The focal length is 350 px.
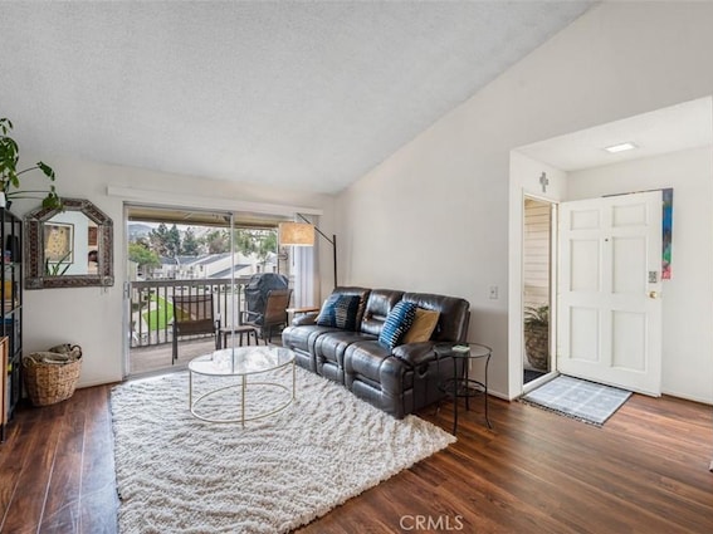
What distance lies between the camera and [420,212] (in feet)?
13.1

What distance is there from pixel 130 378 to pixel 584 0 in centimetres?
532

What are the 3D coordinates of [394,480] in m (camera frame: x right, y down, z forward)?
(0.22, 1.24, 2.03)

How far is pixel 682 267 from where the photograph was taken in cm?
311

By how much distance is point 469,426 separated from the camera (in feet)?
8.77

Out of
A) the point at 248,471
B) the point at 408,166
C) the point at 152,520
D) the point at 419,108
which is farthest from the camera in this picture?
the point at 408,166

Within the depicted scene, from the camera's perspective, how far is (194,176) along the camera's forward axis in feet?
13.9

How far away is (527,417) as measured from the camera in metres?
2.82

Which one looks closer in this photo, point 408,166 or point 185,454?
point 185,454

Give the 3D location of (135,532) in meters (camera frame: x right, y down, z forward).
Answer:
(-1.01, 1.22, 1.67)

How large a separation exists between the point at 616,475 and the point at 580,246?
7.71 ft

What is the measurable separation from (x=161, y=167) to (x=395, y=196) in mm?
2647

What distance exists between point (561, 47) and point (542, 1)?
439 millimetres

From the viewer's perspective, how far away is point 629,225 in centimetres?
331

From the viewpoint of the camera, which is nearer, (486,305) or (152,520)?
(152,520)

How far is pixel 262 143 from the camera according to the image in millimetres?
3755

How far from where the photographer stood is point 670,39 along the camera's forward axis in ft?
7.28

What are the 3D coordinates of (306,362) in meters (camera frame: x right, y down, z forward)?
(-0.54, 1.04, 3.88)

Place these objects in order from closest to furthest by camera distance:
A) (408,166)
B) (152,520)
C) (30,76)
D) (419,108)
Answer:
(152,520)
(30,76)
(419,108)
(408,166)

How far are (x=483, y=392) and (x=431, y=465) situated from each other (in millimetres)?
1273

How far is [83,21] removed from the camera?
223 cm

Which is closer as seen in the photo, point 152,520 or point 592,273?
point 152,520

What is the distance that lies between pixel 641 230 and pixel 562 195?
0.85 metres
